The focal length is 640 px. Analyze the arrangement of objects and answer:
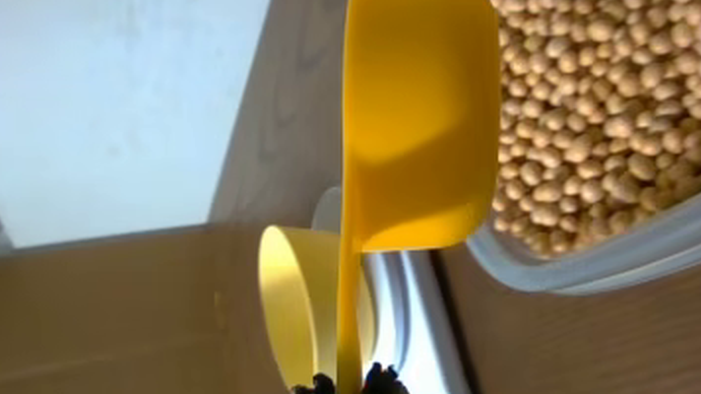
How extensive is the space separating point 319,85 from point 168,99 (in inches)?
12.35

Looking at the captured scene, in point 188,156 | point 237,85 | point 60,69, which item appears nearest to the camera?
point 60,69

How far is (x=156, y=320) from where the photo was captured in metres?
1.163

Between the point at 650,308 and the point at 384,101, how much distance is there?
18.6 cm

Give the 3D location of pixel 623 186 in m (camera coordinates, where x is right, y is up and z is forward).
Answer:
(0.079, 0.003, 0.186)

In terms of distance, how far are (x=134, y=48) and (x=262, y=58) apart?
5.45 inches

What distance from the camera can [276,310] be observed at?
1.583 feet

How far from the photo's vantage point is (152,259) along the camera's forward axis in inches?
47.34

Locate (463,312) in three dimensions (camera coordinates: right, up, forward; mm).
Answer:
(67, -68, 379)

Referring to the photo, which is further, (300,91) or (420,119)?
(300,91)

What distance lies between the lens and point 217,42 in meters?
0.712

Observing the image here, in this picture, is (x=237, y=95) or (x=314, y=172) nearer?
(x=314, y=172)

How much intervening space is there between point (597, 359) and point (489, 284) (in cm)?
8.2

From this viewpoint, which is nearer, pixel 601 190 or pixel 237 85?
pixel 601 190

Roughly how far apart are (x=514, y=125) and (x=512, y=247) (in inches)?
1.67

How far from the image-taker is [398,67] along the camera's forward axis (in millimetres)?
111

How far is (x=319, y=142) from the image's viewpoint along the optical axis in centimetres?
57.8

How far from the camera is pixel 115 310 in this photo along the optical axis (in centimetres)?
114.5

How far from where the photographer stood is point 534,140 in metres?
0.214

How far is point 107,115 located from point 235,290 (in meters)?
0.375

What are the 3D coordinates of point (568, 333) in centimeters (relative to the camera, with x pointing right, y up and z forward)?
(10.0, -6.3, 29.5)

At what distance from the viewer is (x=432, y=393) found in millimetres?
381

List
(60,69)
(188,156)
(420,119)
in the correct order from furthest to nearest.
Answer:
1. (188,156)
2. (60,69)
3. (420,119)
